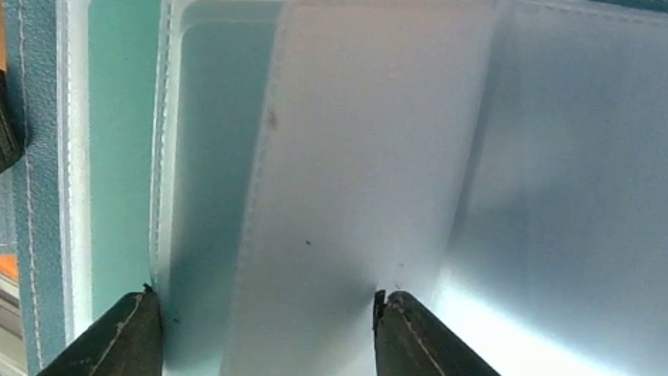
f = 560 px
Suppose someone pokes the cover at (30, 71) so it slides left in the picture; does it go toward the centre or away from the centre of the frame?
away from the centre
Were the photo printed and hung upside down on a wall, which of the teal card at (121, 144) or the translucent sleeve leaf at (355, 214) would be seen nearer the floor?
the teal card
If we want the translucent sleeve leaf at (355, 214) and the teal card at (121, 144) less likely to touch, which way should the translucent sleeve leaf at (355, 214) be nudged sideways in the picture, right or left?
right
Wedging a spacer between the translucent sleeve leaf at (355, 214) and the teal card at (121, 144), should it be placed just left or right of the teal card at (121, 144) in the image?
right
